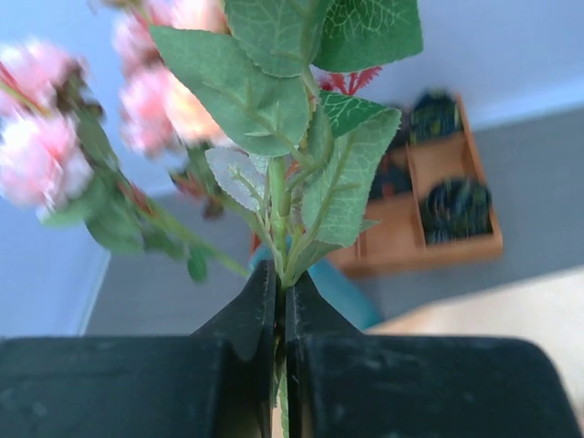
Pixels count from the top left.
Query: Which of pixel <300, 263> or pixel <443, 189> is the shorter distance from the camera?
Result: pixel <300, 263>
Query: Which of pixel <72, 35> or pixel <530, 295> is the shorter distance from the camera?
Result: pixel <530, 295>
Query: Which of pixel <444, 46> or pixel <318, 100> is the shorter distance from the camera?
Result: pixel <318, 100>
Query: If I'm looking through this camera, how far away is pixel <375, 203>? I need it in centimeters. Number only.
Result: 56
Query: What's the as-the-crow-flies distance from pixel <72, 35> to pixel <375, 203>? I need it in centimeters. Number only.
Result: 50
